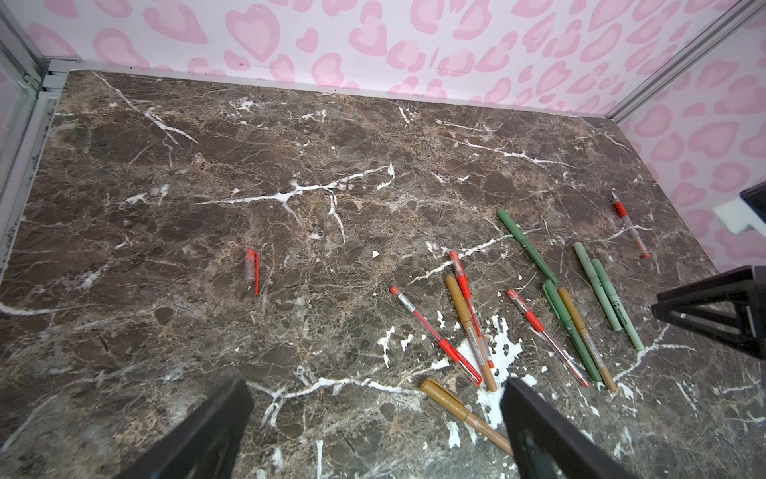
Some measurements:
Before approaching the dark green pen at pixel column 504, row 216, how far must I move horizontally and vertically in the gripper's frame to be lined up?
223 millimeters right, then 81 millimeters down

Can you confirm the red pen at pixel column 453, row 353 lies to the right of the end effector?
yes

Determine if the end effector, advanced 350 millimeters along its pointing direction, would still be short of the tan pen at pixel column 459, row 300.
no

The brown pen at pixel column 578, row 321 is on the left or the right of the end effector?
right

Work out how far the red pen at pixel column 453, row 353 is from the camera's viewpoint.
approximately 326 millimeters

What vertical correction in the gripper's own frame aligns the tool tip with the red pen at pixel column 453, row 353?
174 millimeters down

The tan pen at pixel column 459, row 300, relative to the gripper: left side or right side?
right

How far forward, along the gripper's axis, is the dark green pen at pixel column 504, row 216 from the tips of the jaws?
approximately 349 millimeters

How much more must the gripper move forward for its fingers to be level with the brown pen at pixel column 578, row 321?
approximately 236 millimeters

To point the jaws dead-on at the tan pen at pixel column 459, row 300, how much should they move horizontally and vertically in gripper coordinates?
118 millimeters right, then 140 millimeters down

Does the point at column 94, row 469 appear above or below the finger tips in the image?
below

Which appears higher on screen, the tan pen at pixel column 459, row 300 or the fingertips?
the tan pen at pixel column 459, row 300

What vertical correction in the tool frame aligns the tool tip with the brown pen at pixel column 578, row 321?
190 millimeters down

